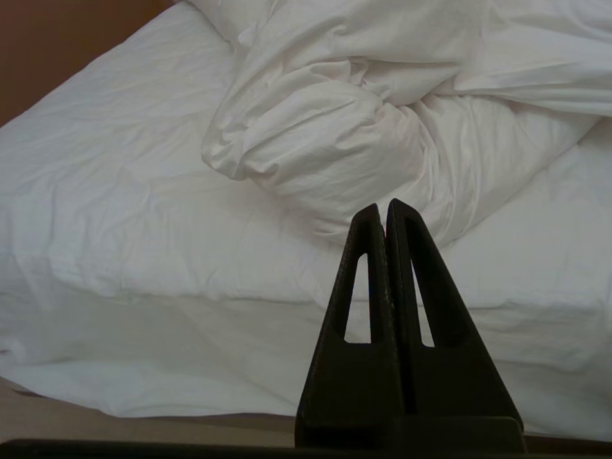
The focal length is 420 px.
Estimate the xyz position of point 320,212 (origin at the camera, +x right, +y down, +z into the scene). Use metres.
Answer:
(0.014, -0.016, 0.386)

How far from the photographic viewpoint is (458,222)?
421 mm

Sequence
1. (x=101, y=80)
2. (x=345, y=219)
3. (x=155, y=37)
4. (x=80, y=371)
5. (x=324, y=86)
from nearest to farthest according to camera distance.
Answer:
(x=324, y=86) → (x=345, y=219) → (x=80, y=371) → (x=101, y=80) → (x=155, y=37)

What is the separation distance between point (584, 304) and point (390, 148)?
25.2 centimetres

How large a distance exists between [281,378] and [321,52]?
0.390 meters

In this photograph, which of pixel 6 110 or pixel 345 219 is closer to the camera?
pixel 345 219

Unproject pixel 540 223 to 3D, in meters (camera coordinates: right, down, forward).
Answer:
(0.258, -0.006, 0.440)

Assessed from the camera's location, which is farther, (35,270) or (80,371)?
(80,371)

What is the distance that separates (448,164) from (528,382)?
273 mm

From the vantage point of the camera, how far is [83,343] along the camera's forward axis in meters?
0.608

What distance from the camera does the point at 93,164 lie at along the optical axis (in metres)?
0.625

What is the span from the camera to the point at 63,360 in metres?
0.659

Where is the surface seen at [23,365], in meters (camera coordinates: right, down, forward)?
(-0.438, 0.213, 0.698)

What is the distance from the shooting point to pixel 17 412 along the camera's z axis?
39.41 inches

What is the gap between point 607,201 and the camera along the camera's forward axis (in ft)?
1.473

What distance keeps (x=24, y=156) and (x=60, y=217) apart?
18.0cm

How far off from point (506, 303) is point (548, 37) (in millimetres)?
311

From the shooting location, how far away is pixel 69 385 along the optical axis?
667 mm

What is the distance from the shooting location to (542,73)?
450 mm

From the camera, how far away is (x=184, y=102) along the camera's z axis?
746 mm

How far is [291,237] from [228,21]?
1.919 feet

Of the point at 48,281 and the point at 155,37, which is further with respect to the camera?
the point at 155,37

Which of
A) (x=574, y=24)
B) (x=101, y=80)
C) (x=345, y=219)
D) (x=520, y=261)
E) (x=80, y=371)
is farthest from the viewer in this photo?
(x=101, y=80)
